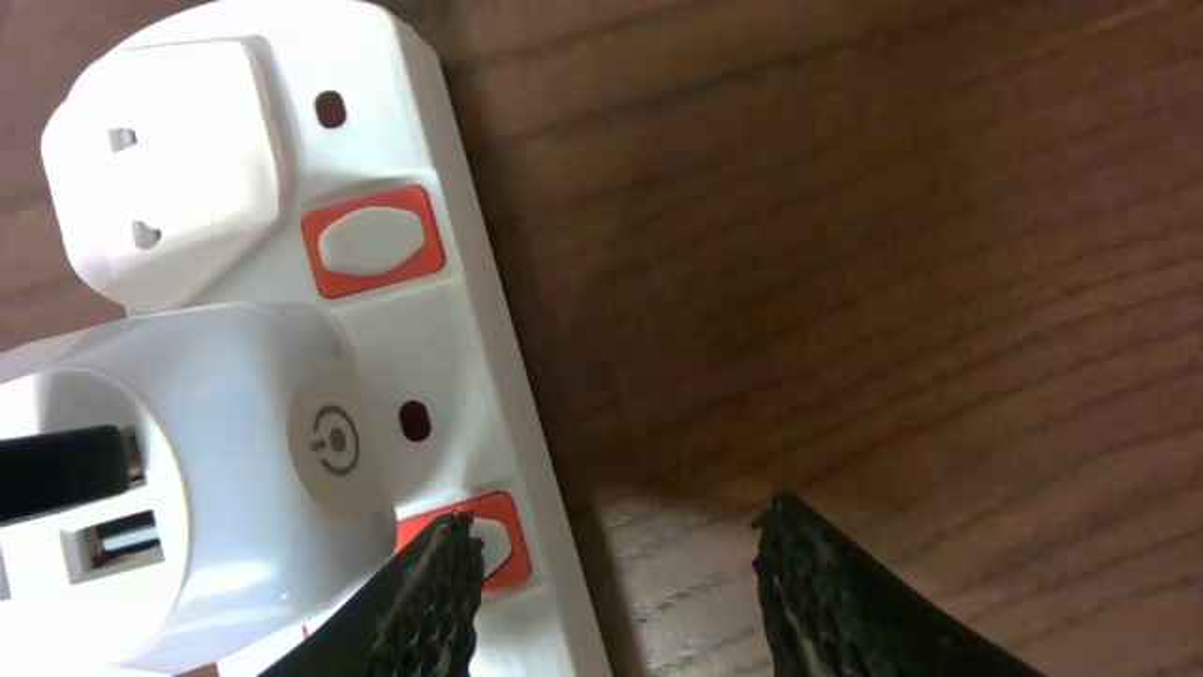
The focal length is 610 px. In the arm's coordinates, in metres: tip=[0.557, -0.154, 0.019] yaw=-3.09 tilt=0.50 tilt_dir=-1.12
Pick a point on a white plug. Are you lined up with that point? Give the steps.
White plug: pixel (160, 140)
Spot straight below the gripper: (622, 518)
Error right in the picture ≈ -0.076 m
Error up in the picture ≈ 0.069 m
Picture right, in the arm's axes = (cos(yaw), sin(yaw)) = (cos(-3.09), sin(-3.09)) = (-0.999, -0.052)
Picture up, in the arm's axes = (-sin(yaw), cos(yaw)) = (0.052, -0.999)
Move = error right * picture right + error up * picture up = -0.076 * (-0.999, -0.052) + 0.069 * (0.052, -0.999) = (0.080, -0.065) m
New position = tip + move = (0.557, -0.154) + (0.080, -0.065) = (0.637, -0.219) m
Distance to move = sqrt(0.080^2 + (-0.065)^2) = 0.103 m
Lined up (within 0.02 m)? 0.103 >= 0.02, so no
